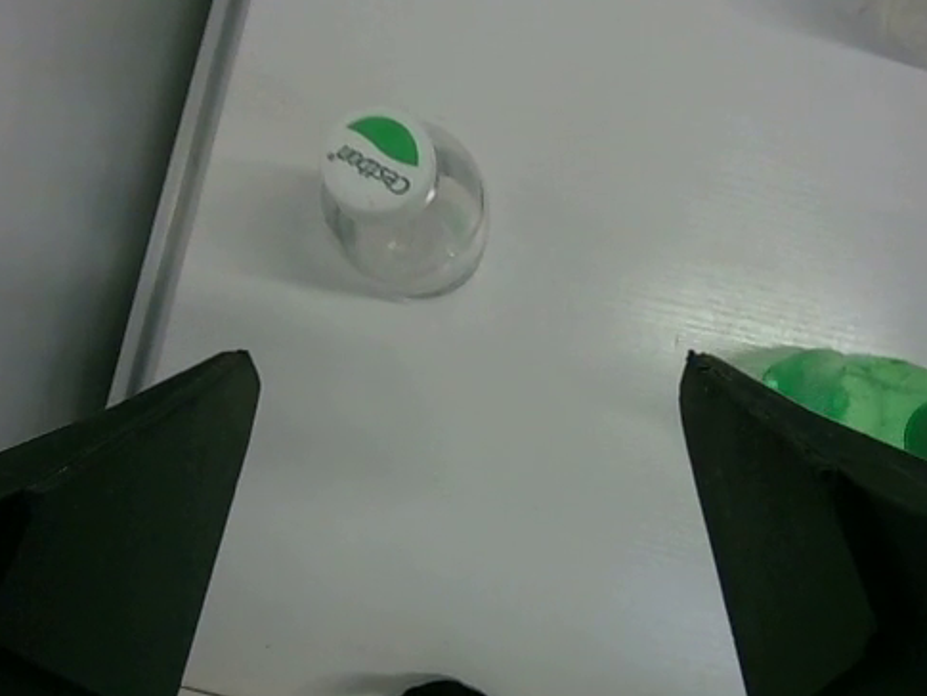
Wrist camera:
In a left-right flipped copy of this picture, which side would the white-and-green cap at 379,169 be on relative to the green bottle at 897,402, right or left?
right
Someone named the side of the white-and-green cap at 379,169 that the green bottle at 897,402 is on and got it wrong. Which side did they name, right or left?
left
